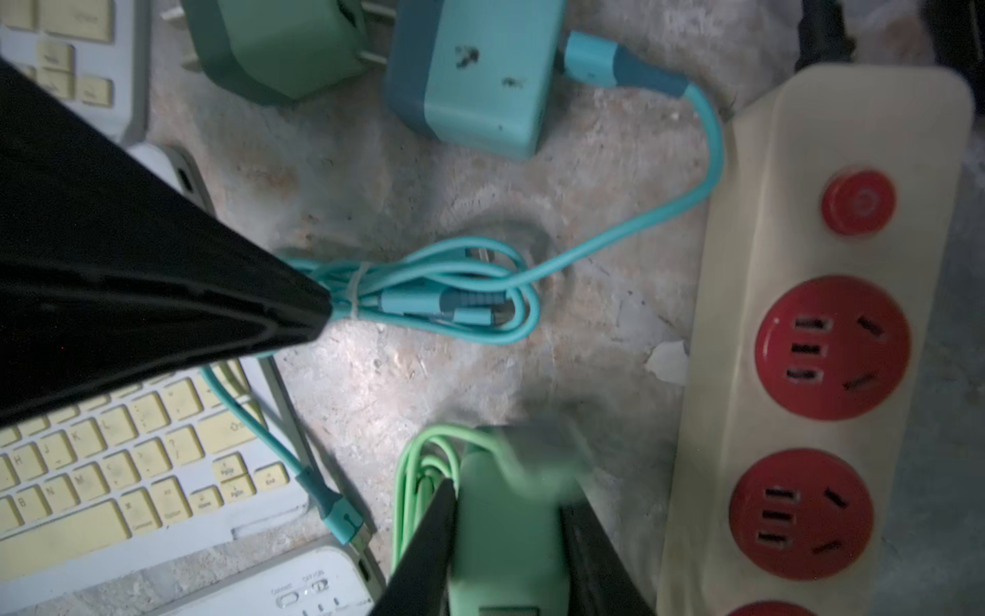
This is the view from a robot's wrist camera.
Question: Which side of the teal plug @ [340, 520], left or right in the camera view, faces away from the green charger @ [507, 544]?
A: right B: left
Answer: B

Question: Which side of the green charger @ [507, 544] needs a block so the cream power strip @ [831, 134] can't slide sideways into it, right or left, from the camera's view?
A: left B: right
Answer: B

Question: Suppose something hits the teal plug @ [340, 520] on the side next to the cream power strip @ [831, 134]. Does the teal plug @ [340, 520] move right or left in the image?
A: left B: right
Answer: A

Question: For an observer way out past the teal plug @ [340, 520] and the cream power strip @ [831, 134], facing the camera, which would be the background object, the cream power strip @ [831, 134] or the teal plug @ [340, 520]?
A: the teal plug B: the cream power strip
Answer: B

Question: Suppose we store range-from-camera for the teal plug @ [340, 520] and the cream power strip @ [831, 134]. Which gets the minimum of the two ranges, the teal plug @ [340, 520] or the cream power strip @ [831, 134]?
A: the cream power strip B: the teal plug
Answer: A

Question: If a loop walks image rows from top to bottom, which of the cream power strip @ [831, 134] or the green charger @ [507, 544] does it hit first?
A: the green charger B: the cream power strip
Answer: B

